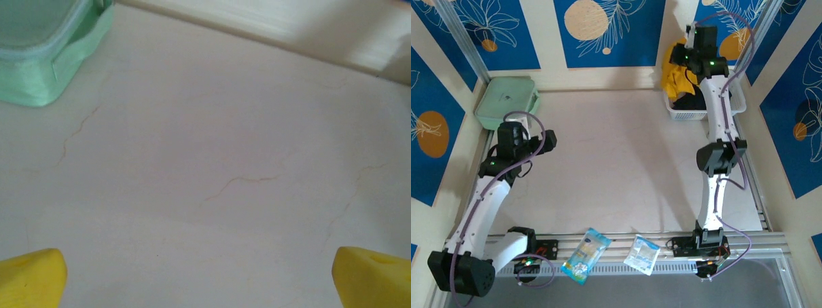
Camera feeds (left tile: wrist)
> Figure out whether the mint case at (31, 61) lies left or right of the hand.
I'd say left.
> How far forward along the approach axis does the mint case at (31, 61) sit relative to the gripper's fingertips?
Around 223 mm forward.
